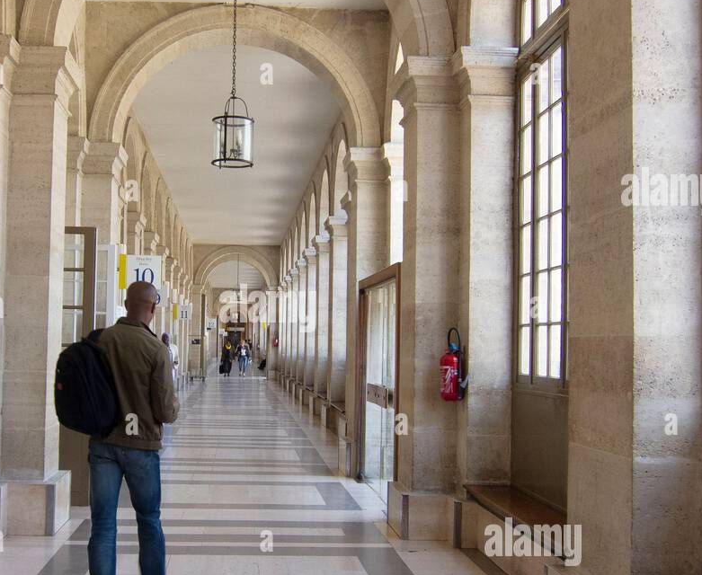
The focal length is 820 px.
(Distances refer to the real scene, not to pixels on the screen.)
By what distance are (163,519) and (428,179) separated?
3486 millimetres

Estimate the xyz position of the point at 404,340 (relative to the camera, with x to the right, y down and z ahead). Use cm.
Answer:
(43, 44, 682)

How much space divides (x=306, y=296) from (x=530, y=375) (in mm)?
13868

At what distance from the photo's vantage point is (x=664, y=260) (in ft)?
12.2

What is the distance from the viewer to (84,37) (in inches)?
385

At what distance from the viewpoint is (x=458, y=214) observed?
6627 millimetres

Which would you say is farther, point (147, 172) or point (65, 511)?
point (147, 172)

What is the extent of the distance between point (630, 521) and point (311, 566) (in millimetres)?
2383

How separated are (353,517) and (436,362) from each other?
158 cm

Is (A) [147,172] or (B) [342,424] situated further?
(A) [147,172]

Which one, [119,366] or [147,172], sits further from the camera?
[147,172]

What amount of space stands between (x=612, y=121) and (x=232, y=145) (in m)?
6.48

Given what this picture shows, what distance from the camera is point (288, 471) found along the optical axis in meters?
9.45

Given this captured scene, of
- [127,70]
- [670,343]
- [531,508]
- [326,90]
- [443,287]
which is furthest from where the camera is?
[326,90]

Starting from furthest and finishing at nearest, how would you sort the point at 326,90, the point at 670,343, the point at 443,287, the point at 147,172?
the point at 147,172, the point at 326,90, the point at 443,287, the point at 670,343

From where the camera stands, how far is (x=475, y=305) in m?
6.29

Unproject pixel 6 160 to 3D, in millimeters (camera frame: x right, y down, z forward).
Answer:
(-2614, -970, 6118)

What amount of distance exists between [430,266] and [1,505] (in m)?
3.72

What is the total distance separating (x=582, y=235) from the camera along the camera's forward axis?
416 centimetres

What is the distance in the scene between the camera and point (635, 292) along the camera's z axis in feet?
12.1

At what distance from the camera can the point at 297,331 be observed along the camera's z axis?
74.9 ft

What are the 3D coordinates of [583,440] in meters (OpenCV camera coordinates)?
(1.13, 0.75, 4.10)

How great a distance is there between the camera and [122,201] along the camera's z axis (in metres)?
12.1
